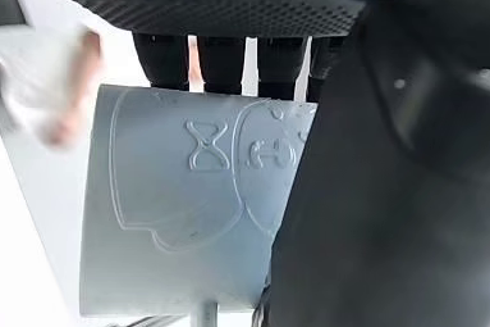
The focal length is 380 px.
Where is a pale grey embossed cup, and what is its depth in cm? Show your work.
Location: (192, 172)
Edges: (186, 311), (205, 95)
Apparent size = √((205 - 186)² + (311 - 95)²) = 217 px
Physical size ≈ 5.8 cm
Depth = focal length × physical size / apparent size = 380 × 5.8 / 217 = 10.2 cm
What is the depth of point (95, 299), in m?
0.095
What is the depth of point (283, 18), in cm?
7.2
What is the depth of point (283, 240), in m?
0.066
